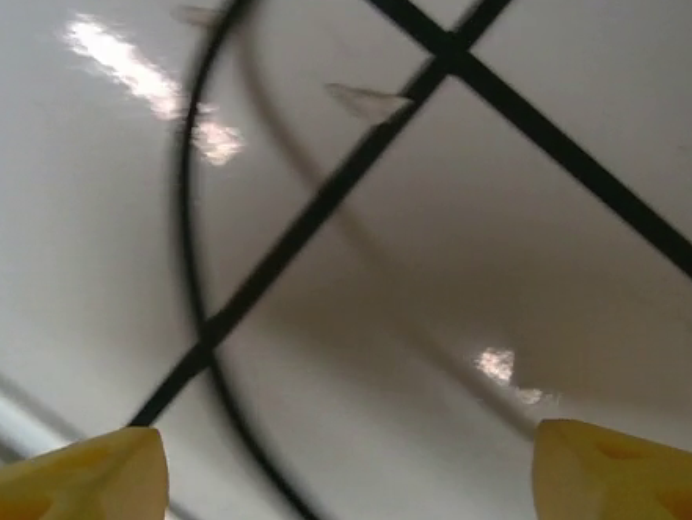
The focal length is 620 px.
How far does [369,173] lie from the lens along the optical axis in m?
0.094

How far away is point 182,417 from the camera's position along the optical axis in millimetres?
116

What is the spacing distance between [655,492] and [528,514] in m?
0.048

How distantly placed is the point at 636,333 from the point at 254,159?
0.214ft

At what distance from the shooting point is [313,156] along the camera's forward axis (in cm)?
9.4

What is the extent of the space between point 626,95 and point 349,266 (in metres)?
0.047

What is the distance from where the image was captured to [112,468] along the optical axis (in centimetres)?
7.7

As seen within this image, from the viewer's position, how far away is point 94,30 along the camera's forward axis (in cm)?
9.0

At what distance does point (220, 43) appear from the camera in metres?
0.089

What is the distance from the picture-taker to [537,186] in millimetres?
91

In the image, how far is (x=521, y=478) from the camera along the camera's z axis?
0.365 ft

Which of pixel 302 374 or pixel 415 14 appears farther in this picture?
pixel 302 374

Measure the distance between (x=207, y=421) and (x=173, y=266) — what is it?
0.031 m

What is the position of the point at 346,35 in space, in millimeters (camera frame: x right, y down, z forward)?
(0, -32, 86)

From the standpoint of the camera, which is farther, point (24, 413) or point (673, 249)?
point (24, 413)

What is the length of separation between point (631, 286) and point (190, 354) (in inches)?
2.90

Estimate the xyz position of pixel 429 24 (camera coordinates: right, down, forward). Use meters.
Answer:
(0.012, -0.033, 0.084)

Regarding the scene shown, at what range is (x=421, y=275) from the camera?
99mm

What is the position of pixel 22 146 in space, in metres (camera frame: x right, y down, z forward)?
(-0.053, -0.018, 0.099)
